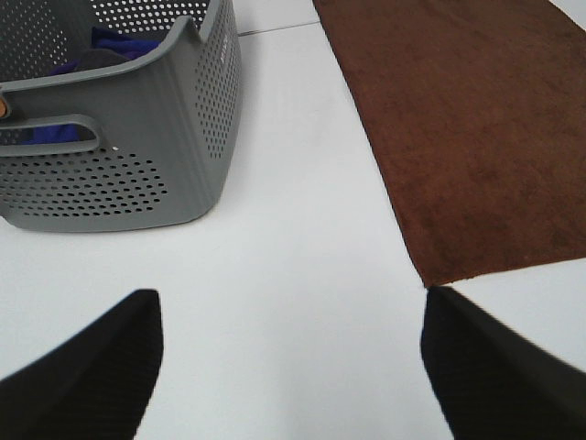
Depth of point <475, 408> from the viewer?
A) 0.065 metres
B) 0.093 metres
B) 0.093 metres
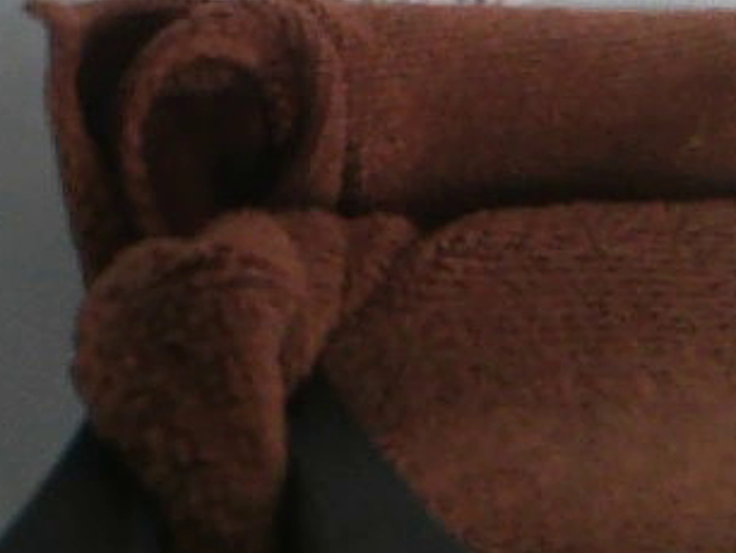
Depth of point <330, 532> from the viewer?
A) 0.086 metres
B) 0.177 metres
A) 0.086 metres
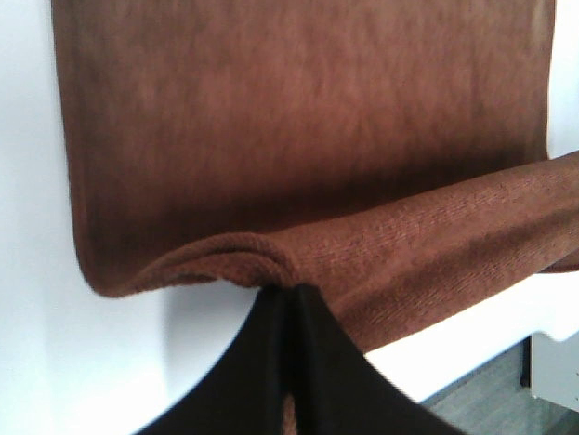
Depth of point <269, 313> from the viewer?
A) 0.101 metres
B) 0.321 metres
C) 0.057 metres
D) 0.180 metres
A) 0.101 metres
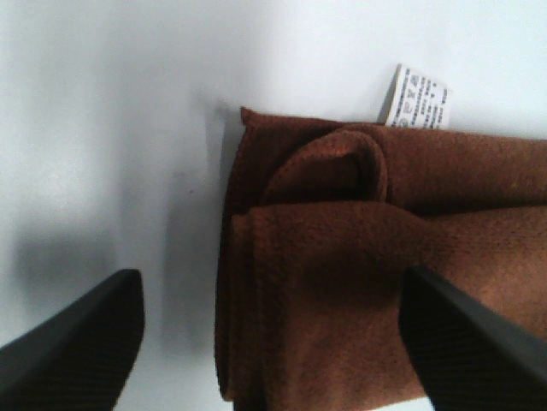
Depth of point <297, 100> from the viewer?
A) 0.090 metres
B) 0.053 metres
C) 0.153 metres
C) 0.153 metres
